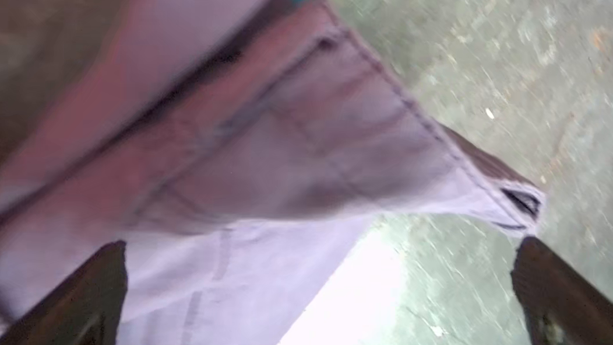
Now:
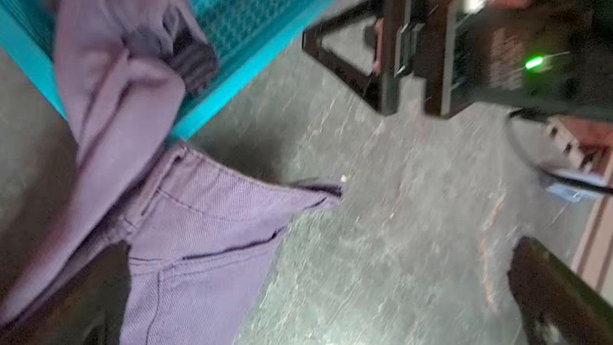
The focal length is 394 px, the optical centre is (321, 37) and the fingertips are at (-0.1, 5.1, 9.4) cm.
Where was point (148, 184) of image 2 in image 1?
[249, 64]
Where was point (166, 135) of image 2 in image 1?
out of view
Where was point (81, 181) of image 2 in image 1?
[131, 10]
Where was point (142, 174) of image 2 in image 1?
[237, 36]
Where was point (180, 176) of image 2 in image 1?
[322, 80]
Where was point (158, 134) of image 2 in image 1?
out of view
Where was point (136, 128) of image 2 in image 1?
out of view
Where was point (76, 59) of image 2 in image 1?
out of view
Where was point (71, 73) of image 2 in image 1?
out of view
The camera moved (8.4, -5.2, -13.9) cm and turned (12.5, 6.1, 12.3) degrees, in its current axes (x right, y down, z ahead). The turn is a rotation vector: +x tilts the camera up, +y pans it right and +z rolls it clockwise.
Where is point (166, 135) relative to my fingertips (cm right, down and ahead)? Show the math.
Match in image 1: out of view, so can't triangulate
Depth by eye ≈ 27.9 cm
Right of the camera ≈ -11.0 cm
Down from the camera ≈ 6.4 cm
From the fingertips = (right, down, depth) - fingertips = (-11.0, 6.4, 27.9) - (-0.1, 5.1, 9.4) = (-10.9, 1.3, 18.5) cm
If I closed now, would that point be between the fingertips? no
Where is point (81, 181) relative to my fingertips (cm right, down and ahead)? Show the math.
Match in image 1: (131, 10)
Lens distortion: small, but non-square pixels can throw off triangulation
Depth by eye ≈ 24.8 cm
Right of the camera ≈ -15.1 cm
Down from the camera ≈ 8.5 cm
From the fingertips = (right, down, depth) - fingertips = (-15.1, 8.5, 24.8) - (-0.1, 5.1, 9.4) = (-15.0, 3.4, 15.4) cm
If I closed now, would that point be between the fingertips? no
